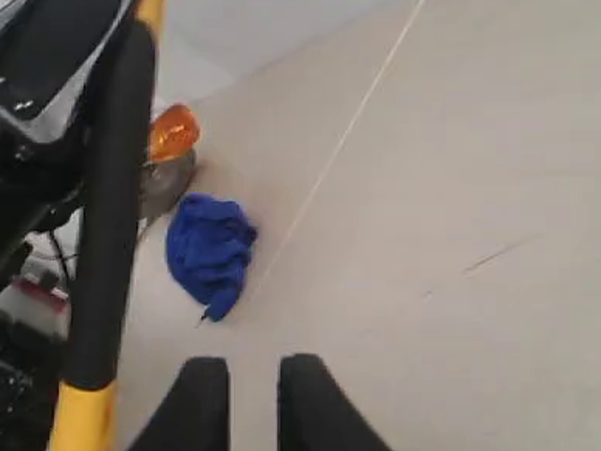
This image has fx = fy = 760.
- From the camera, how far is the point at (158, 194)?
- approx. 141.1cm
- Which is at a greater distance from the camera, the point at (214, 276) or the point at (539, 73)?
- the point at (214, 276)
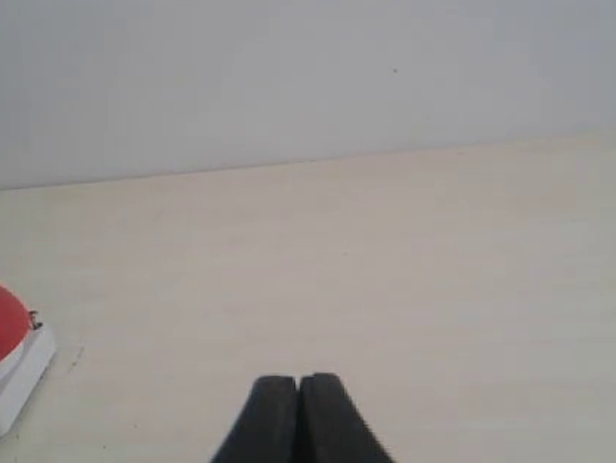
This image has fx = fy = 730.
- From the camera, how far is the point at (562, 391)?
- approx. 39.8cm
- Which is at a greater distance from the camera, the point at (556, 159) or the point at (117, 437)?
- the point at (556, 159)
